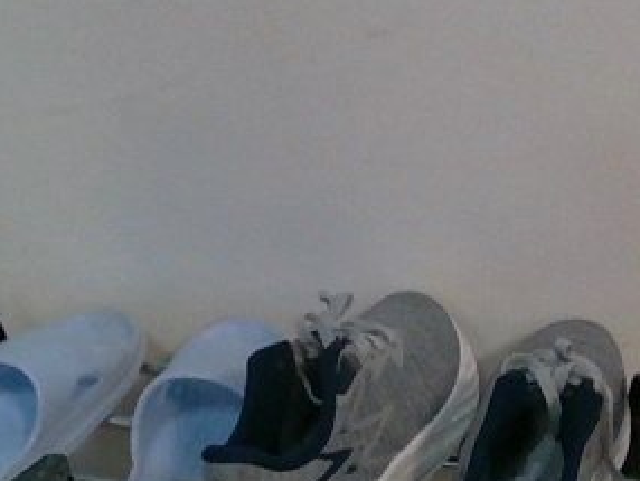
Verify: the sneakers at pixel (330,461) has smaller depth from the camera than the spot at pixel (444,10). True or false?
true
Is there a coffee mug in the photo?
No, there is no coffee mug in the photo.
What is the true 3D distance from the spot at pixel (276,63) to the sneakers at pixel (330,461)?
26.7 cm
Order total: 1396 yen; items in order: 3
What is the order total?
The order total is 1396 yen.
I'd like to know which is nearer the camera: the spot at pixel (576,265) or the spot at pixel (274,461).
the spot at pixel (274,461)
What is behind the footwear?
A plain, light-coloured wall
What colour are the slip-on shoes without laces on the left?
Light blue
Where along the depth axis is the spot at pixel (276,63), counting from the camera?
58.7 cm
